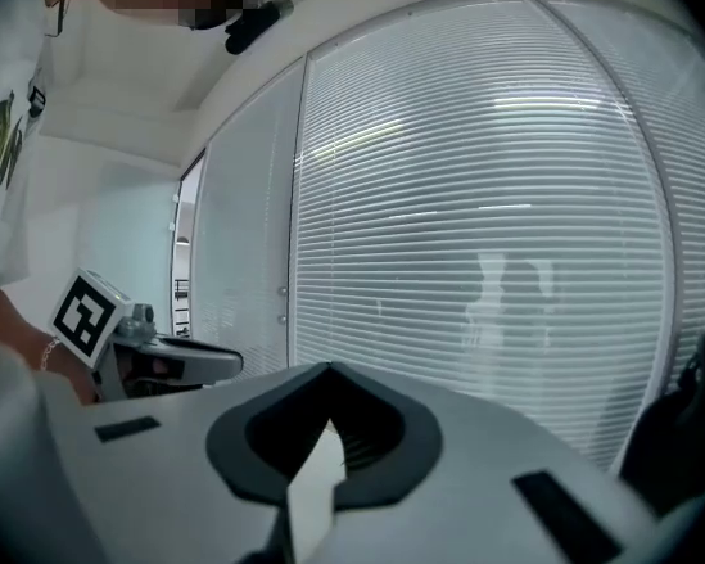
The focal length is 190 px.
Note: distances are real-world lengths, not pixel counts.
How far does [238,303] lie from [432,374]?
33.39 inches

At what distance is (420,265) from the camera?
45.1 centimetres

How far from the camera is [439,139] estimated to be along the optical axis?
1.333 feet

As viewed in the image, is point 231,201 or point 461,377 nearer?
point 461,377

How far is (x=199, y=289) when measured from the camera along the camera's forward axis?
43.88 inches

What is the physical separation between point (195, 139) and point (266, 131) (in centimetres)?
152.8

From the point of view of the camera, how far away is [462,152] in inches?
15.08

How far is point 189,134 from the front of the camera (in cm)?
154.7

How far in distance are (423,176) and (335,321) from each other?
0.466 m

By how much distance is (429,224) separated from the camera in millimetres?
437

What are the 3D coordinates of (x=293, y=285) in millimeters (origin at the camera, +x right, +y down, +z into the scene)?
(-203, 15, 650)

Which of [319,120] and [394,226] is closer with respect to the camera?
[394,226]

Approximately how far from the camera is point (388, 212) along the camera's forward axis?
485 millimetres

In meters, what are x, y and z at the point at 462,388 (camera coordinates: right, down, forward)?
(0.263, 0.255, 0.402)

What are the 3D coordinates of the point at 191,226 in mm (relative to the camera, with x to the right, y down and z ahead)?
(-1264, -421, 1213)

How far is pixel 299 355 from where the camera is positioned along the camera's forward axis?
639 millimetres

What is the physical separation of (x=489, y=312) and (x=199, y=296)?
5.025 feet

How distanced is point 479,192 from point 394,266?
0.270m

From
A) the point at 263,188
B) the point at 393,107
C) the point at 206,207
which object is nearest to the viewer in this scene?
the point at 393,107

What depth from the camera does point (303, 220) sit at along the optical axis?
629 millimetres

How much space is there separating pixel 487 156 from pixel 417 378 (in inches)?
22.26

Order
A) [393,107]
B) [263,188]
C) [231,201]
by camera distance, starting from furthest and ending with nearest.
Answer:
1. [231,201]
2. [263,188]
3. [393,107]

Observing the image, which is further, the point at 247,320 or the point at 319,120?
the point at 247,320
